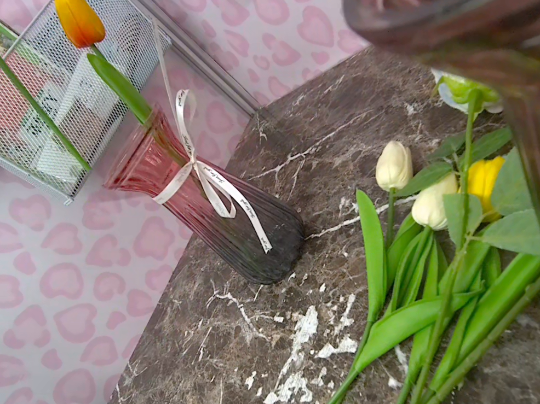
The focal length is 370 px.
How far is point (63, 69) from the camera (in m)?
0.627
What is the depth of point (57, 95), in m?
0.616
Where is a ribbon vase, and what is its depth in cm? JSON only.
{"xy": [242, 222], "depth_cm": 40.4}
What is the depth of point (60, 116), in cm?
61.3
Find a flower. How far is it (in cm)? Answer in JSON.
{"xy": [395, 158], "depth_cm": 35.2}
